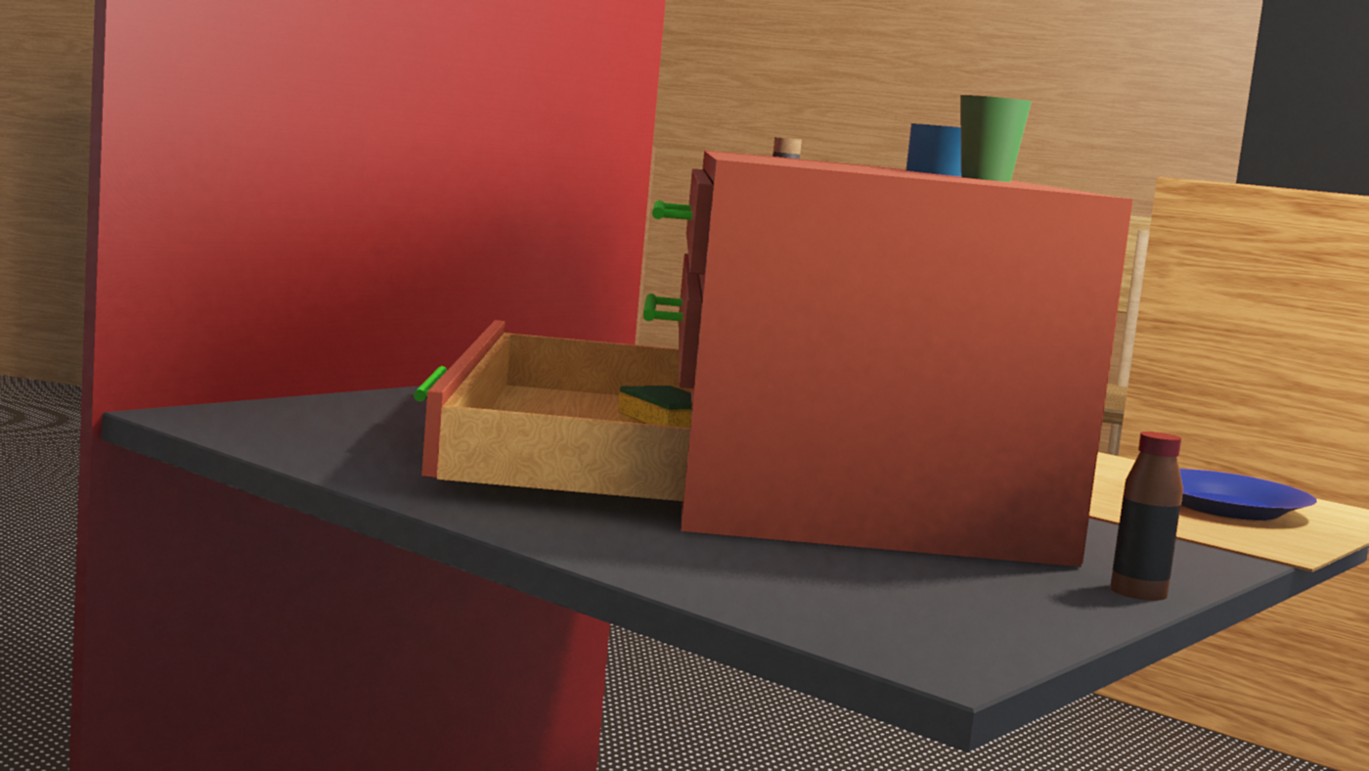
The range from the camera to the plate at pixel (1240, 494) is 1.57m.
Looking through the camera, the cup at pixel (991, 136) is about 1.48m away.
In the real scene, the cup at pixel (991, 136) and the plate at pixel (1240, 494) are separated by 0.44m, point to point.
The z-distance from the camera to the bottle at pixel (1149, 520) is 1.18m.
The z-distance from the camera to the sponge at pixel (656, 404) is 1.55m.
Seen from the camera, point (824, 177) lies at a depth of 1.21m.
The direct distance between the sponge at pixel (656, 404) and the bottle at pixel (1149, 520) works out to 0.53m.
